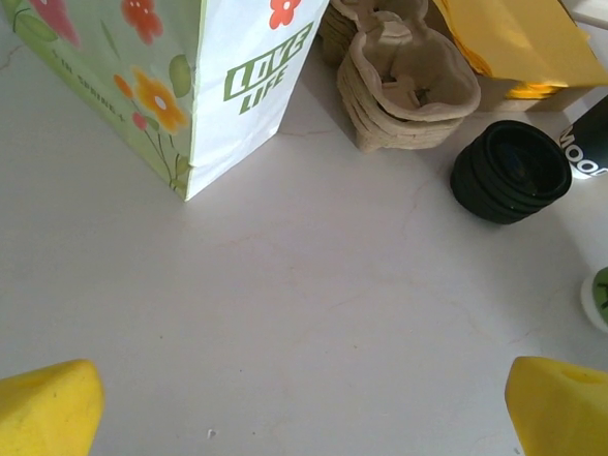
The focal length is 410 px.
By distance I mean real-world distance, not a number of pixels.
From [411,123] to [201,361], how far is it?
0.243 m

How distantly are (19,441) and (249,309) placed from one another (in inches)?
9.28

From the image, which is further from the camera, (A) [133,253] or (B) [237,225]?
(B) [237,225]

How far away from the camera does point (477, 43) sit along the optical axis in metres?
0.428

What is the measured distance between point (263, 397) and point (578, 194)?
42.5 centimetres

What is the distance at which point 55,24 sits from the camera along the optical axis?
0.269 m

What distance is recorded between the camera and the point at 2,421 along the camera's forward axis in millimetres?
65

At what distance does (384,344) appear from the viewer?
325 mm

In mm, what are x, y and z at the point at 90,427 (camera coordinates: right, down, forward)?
(-48, 45, 90)

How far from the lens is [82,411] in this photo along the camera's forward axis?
0.086 meters

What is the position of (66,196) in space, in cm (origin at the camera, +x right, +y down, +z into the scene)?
(-17.4, -2.3, 29.3)

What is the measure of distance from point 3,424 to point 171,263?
23.9cm

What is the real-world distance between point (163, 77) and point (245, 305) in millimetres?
166

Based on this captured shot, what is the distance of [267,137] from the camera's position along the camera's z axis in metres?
0.357

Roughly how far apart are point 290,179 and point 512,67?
268mm

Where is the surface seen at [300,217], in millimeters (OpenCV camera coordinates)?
(-3, -9, 347)

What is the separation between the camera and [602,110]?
432 millimetres

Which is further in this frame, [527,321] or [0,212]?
[527,321]

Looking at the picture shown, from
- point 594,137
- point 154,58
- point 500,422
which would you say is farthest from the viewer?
point 594,137

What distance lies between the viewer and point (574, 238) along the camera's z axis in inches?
17.40

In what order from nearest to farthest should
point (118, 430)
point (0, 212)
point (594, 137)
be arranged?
point (118, 430) → point (0, 212) → point (594, 137)

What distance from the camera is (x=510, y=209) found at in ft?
1.216

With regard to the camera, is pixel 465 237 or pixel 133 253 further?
pixel 465 237
